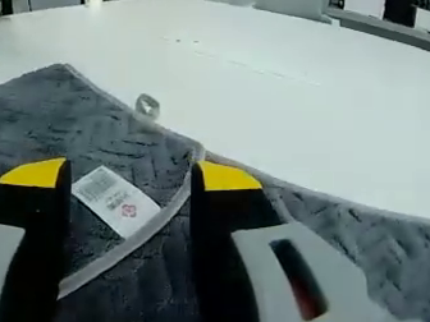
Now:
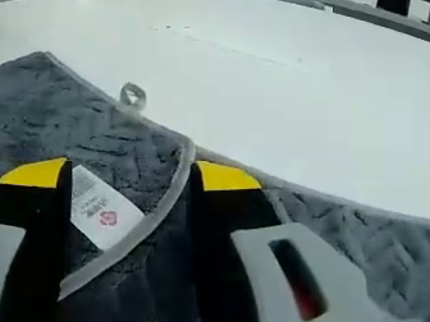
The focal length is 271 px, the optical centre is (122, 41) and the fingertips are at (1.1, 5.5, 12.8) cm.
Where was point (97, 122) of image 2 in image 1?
[116, 128]
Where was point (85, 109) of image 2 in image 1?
[104, 117]
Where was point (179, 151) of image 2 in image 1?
[191, 154]
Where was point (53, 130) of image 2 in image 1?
[76, 136]
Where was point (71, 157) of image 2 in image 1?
[92, 159]
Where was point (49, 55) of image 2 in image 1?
[68, 67]
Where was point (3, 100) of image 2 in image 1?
[25, 108]
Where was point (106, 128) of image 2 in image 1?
[125, 134]
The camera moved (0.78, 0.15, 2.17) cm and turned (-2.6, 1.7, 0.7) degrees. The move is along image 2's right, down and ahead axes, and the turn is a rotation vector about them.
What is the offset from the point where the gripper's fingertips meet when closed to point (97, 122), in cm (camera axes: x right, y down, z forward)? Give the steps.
In image 1: (116, 128)
Lens distortion: small
With the camera's turn undone = (116, 128) rotated by (2.6, -1.7, -0.7) degrees = (109, 115)
Shift in x = 109 - 97 = 12 px
Pixels from centre = 109 - 122 = -13 px
Depth = (focal length * move right - pixels from centre * move ahead) / shift = (271 * 0.78 - (-13) * 2.17) / 12 = (211.38 - (-28.21)) / 12 = 239.59 / 12 = 20.0 cm
Right of the camera ~ -1.9 cm
Down from the camera ~ 6.1 cm
From the fingertips = (right, down, depth) - fingertips = (-1.9, 6.1, 20.0) - (1.1, 5.5, 12.8) = (-3.0, 0.6, 7.2) cm
Between the fingers? no
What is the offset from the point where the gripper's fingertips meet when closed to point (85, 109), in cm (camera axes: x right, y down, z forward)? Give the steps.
In image 1: (104, 117)
Lens distortion: small
With the camera's turn undone = (104, 117) rotated by (2.6, -1.7, -0.7) degrees = (97, 104)
Shift in x = 97 - 85 = 12 px
Pixels from centre = 97 - 122 = -25 px
Depth = (focal length * move right - pixels from centre * move ahead) / shift = (271 * 0.78 - (-25) * 2.17) / 12 = (211.38 - (-54.25)) / 12 = 265.63 / 12 = 22.1 cm
Right of the camera ~ -3.2 cm
Down from the camera ~ 5.7 cm
From the fingertips = (right, down, depth) - fingertips = (-3.2, 5.7, 22.1) - (1.1, 5.5, 12.8) = (-4.3, 0.2, 9.3) cm
Between the fingers? no
